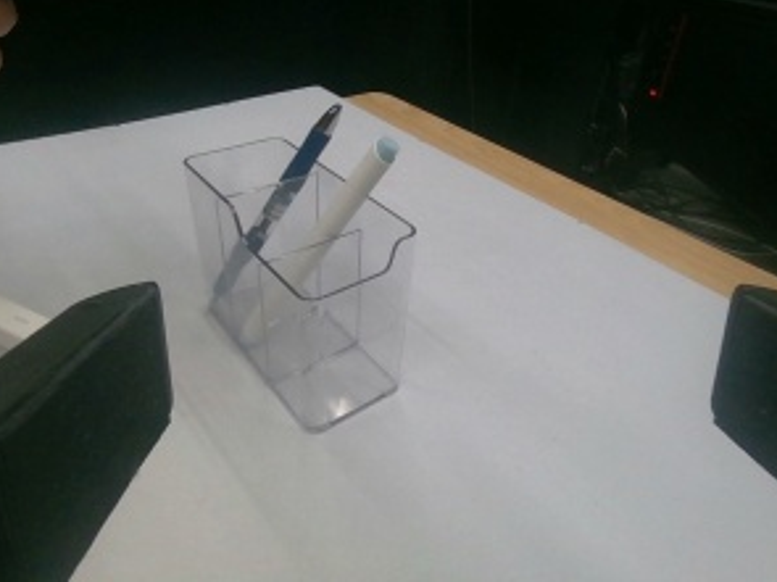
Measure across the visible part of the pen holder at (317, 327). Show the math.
True span ≈ 15.6 cm
Opposite edges: (287, 143), (342, 417)
Apparent span = √((342 − 287)² + (417 − 143)²) = 279 px
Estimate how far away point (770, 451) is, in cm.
7.8
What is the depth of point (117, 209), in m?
0.46
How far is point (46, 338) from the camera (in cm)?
7.0
